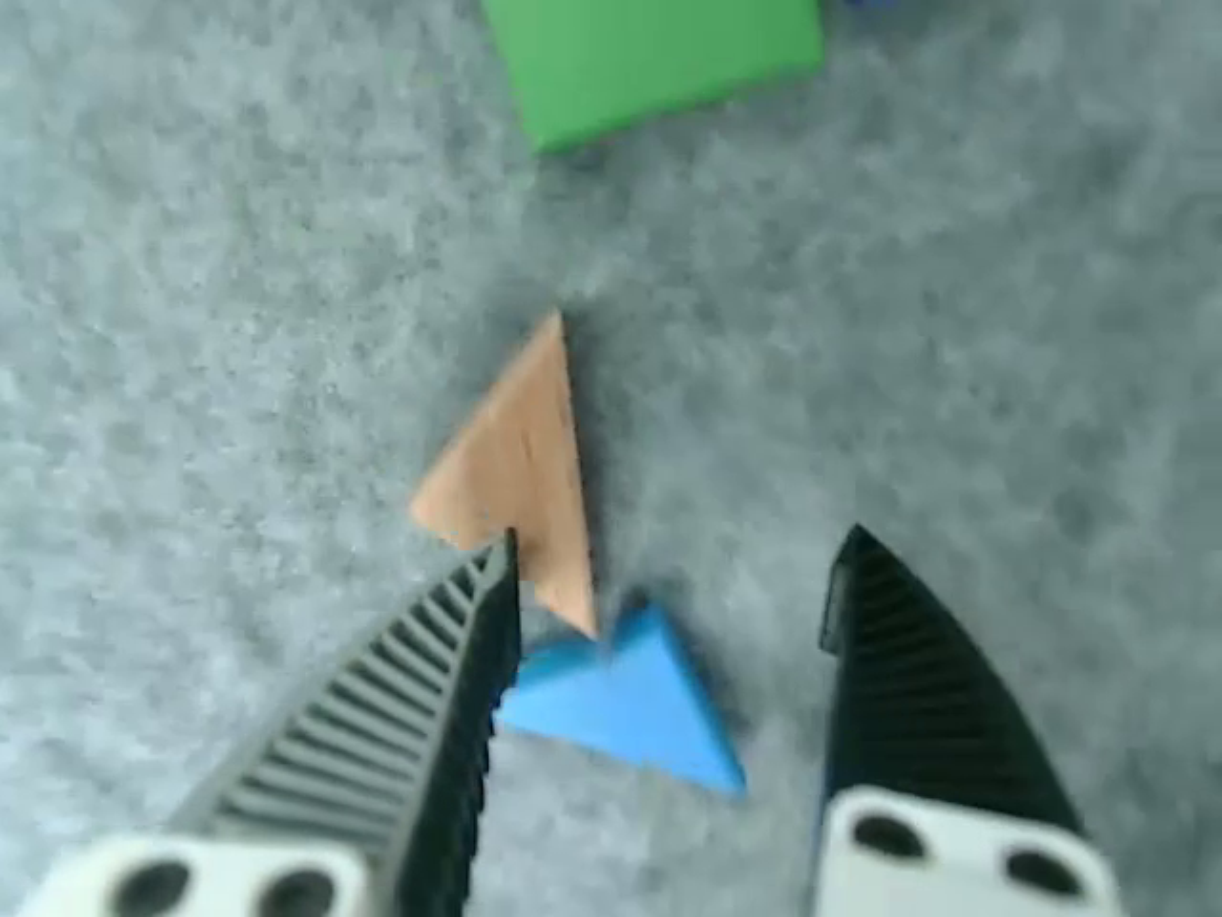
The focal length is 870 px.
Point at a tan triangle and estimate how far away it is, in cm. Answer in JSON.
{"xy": [518, 469], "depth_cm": 11.7}
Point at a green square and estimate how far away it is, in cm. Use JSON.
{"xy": [650, 58], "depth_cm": 9.4}
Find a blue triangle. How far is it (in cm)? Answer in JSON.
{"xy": [621, 698], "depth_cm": 13.1}
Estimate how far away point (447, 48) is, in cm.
10.1
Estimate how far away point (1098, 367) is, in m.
0.117
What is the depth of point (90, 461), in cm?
12.2
